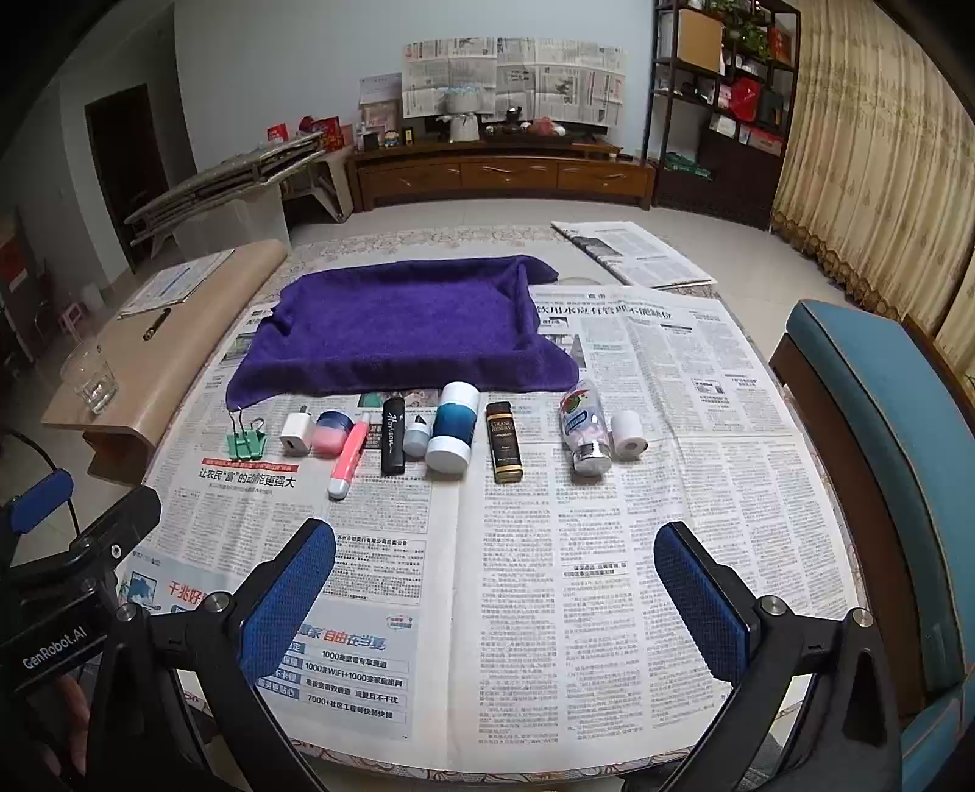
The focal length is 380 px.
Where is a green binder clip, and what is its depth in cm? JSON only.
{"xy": [245, 446], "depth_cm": 31.8}
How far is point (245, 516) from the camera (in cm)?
28.0
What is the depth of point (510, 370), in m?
0.359
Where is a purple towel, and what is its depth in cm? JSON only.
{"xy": [401, 325], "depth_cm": 44.1}
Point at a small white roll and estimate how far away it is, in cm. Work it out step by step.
Position in the image: (627, 432)
Opposite edges: (619, 411), (635, 459)
Span in the image = sqrt((635 - 619)^2 + (459 - 411)^2) = 51 px
Physical span: about 4.5 cm
Depth = focal length * physical span / span in the image = 380 * 4.5 / 51 = 33.5 cm
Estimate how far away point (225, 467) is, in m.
0.313
